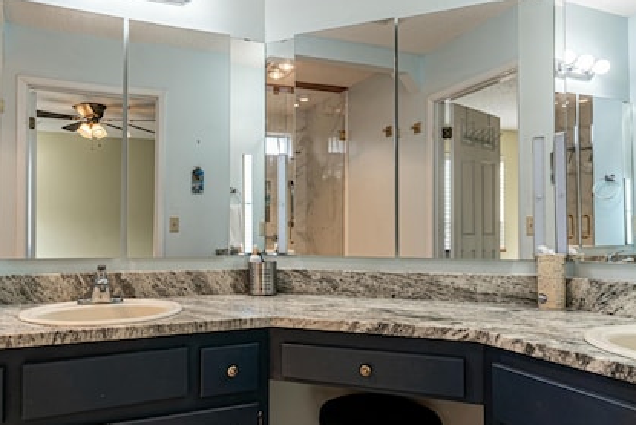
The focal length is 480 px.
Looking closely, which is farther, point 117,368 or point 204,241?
point 204,241

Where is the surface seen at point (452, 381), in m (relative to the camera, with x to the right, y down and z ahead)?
(0.39, 0.49, 1.43)

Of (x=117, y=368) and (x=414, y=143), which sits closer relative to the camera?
(x=117, y=368)

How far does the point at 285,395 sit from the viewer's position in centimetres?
215

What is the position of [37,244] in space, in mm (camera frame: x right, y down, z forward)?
(-1071, 123, 1719)

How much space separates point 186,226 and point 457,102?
1.23 m

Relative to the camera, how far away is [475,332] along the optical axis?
141 centimetres

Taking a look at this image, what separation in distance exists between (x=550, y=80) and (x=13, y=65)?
2.03 metres

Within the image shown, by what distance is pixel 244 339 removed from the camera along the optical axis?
59.2 inches

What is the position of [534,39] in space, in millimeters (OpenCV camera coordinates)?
(808, -655, 1933)

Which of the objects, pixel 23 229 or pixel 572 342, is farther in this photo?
pixel 23 229

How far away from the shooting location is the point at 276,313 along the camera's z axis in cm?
158

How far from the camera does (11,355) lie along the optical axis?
3.82 ft

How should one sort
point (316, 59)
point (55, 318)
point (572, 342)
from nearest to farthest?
point (572, 342) → point (55, 318) → point (316, 59)

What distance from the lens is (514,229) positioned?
1.93 metres

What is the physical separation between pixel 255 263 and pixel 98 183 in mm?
721

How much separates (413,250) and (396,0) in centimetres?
106

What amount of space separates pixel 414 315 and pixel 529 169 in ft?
2.46

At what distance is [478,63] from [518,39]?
16 cm

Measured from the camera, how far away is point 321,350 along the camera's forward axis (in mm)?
1527

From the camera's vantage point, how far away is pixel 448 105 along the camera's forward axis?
203cm

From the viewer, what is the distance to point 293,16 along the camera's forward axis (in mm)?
2227

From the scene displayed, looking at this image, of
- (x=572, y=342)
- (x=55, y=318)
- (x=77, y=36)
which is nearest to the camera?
(x=572, y=342)
